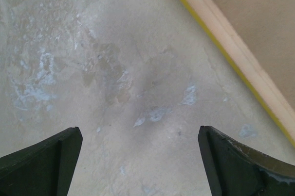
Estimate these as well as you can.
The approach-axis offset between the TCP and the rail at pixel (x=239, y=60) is 0.063 metres.
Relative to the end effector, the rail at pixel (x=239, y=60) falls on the right.
